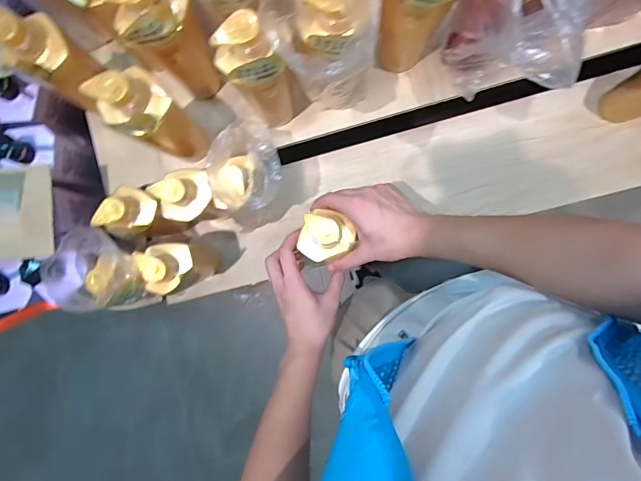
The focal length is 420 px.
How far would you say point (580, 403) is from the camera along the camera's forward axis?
0.850ft

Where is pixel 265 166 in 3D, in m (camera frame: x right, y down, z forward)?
(-0.072, -0.096, 0.535)

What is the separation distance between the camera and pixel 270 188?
53.7 cm

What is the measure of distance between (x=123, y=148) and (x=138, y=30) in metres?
0.255

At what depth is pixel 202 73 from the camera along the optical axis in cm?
59.0

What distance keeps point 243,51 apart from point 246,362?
1258 millimetres

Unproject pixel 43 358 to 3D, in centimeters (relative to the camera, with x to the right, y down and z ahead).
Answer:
(-106.6, 45.4, 150.4)

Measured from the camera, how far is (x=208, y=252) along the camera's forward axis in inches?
31.52

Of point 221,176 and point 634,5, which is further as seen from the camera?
point 634,5

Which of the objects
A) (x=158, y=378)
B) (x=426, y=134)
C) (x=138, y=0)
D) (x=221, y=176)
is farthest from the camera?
(x=158, y=378)

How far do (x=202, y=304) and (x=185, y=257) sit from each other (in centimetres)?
89.7

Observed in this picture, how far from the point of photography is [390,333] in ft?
1.696

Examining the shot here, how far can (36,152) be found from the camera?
0.582 m

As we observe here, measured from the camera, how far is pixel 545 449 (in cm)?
24.1

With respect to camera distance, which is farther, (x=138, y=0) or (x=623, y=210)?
(x=623, y=210)

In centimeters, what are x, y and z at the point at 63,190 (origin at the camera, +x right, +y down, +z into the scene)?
(-39.3, -7.6, 60.2)

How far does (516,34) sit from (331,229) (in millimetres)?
275

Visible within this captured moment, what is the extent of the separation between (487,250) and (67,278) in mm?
544

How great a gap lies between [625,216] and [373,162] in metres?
1.064

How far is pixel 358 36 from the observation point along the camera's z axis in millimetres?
386

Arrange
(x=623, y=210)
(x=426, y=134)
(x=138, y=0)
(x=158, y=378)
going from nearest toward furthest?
(x=138, y=0)
(x=426, y=134)
(x=623, y=210)
(x=158, y=378)

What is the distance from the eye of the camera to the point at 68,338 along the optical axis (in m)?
1.503

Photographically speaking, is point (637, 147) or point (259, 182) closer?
point (259, 182)
